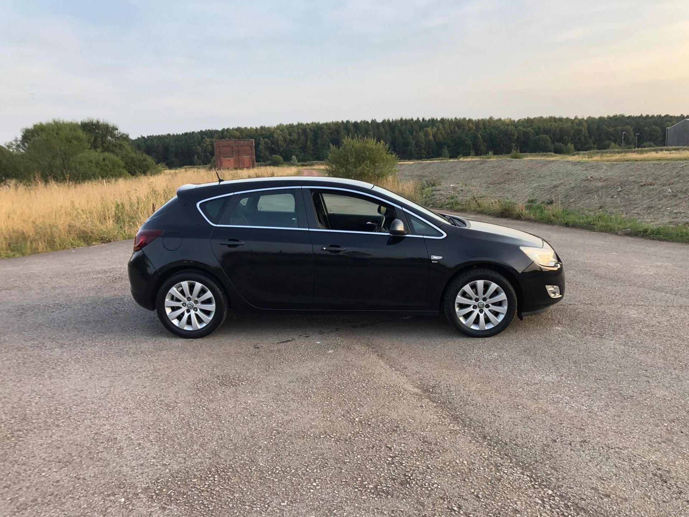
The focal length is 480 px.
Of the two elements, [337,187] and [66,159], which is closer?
[337,187]

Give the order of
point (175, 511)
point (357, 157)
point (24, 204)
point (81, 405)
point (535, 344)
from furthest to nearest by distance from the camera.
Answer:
point (357, 157) → point (24, 204) → point (535, 344) → point (81, 405) → point (175, 511)

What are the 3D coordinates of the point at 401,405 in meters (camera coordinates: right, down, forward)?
(0.43, 1.11, 3.61)

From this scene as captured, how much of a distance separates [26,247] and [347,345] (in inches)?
381

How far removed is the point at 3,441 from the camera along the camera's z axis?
10.4 ft

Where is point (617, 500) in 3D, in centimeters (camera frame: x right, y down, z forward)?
(146, 129, 255)

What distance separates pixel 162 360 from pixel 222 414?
53.0 inches

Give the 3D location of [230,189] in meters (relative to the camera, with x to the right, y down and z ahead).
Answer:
(-1.25, -0.75, 5.23)

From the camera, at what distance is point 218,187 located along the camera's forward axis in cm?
526

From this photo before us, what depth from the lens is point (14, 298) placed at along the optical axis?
6953 mm

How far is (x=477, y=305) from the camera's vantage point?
4.98 metres

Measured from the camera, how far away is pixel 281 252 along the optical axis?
496 cm

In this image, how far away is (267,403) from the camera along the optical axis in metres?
3.69

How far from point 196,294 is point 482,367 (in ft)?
9.72

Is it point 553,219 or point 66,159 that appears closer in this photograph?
point 553,219

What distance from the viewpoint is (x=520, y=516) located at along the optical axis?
2443 millimetres

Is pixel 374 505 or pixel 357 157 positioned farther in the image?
pixel 357 157

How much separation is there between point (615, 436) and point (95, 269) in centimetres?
872

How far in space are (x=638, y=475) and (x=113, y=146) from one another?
47350 mm

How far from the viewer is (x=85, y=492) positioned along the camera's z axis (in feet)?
8.74

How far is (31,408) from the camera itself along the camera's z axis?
3635mm

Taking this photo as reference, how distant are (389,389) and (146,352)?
8.23ft

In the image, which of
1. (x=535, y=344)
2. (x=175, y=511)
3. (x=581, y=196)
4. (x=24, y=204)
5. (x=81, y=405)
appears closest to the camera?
(x=175, y=511)
